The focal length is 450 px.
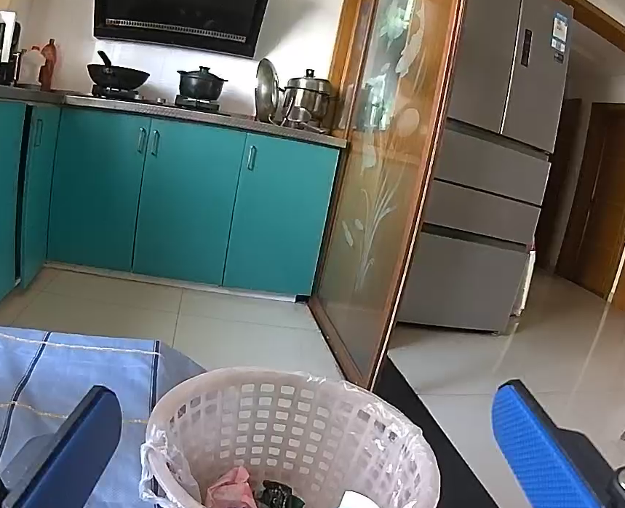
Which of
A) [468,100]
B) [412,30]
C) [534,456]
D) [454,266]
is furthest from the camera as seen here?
[454,266]

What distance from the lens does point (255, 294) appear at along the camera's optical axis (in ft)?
6.821

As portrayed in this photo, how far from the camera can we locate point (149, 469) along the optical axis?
1.042 feet

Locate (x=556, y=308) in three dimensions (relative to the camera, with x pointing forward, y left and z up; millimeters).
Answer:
(3058, -1877, -416)

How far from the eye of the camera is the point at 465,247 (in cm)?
204.9

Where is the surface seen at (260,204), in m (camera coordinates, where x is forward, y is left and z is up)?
(1.957, 0.230, 0.220)

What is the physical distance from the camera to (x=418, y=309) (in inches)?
82.32

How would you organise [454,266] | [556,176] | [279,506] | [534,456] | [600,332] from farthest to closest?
[556,176] → [600,332] → [454,266] → [279,506] → [534,456]

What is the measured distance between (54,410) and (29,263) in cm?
145.3

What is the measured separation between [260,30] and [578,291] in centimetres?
373.3

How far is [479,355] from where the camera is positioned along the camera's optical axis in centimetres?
193.9

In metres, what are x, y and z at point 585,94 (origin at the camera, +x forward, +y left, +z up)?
(4.231, -3.141, 1.849)

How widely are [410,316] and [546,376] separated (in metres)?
0.731

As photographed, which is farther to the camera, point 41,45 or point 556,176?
point 556,176

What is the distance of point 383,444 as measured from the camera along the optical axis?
0.474 meters

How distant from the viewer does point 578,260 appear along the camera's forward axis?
13.822 feet

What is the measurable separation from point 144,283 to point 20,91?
1030 mm

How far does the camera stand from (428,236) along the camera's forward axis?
199.3cm

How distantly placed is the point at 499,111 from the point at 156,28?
5.778 ft

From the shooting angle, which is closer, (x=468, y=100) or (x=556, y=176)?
(x=468, y=100)

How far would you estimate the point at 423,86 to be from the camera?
1270 millimetres

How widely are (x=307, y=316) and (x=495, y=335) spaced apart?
3.440 ft

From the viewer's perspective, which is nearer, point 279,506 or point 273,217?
point 279,506
